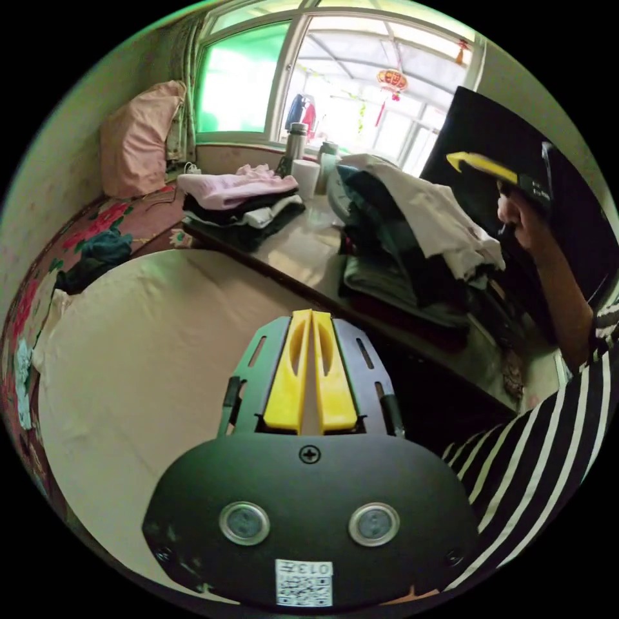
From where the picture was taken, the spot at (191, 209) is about 34.6 centimetres away.
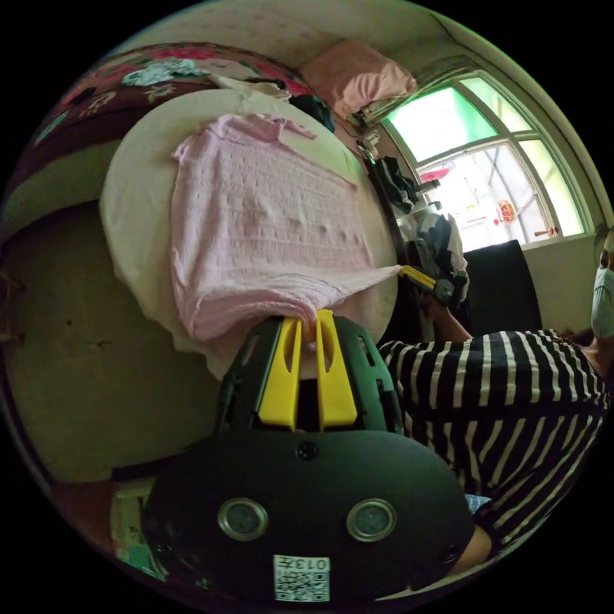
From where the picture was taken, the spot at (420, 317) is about 79.1 centimetres away.
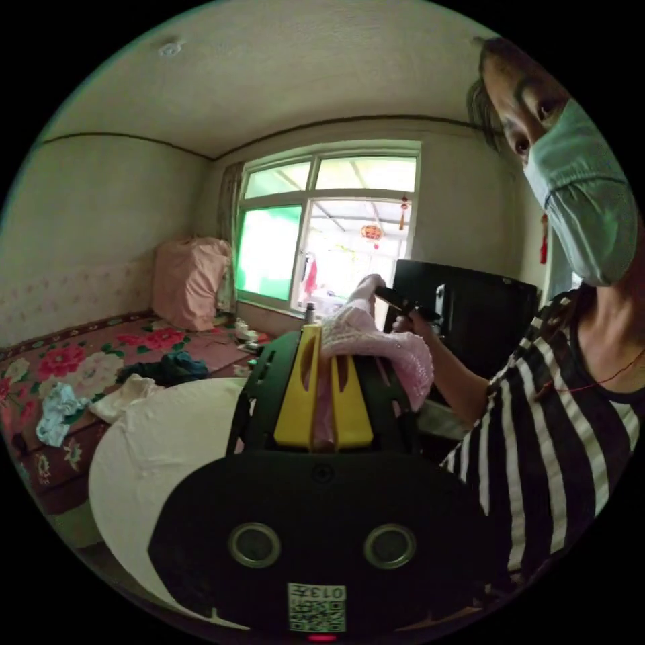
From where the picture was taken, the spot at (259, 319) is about 239.5 centimetres away.
